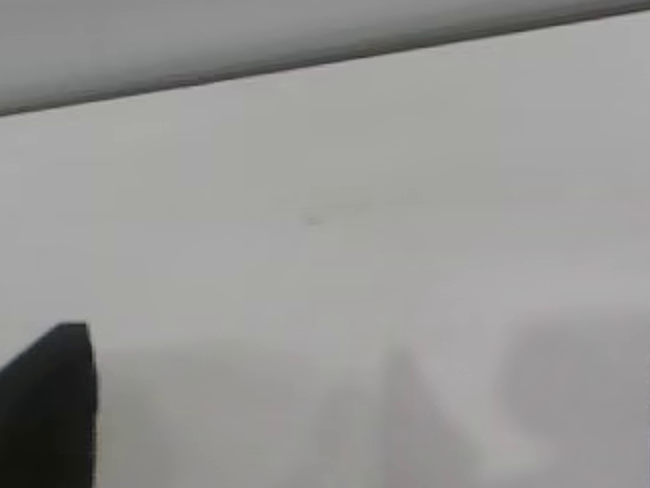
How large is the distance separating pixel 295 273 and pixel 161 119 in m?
0.08

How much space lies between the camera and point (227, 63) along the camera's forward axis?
1.254 ft

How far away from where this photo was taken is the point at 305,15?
1.258 ft

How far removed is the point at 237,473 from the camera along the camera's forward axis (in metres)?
0.32

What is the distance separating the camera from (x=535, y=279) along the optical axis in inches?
11.87

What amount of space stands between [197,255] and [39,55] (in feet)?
0.42

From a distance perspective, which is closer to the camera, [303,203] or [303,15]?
[303,203]

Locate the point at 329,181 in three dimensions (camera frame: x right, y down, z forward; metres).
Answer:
(0.001, -0.020, 0.332)

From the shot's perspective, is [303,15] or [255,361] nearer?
[255,361]

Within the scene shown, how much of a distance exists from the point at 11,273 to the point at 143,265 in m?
0.05

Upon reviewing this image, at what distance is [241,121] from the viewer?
0.35 m

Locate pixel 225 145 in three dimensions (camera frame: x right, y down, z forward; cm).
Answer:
(-3.4, -3.4, 35.2)

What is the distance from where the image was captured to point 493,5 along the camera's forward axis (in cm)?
35.2

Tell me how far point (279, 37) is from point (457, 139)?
0.09 metres

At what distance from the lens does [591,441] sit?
285mm

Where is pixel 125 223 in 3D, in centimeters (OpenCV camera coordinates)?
(-6.8, -0.7, 35.3)

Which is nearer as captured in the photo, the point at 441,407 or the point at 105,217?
the point at 441,407

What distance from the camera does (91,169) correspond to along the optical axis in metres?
0.37

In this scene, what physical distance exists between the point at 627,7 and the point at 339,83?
0.10 metres

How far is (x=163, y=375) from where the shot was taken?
0.33m

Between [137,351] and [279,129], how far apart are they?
0.280 feet
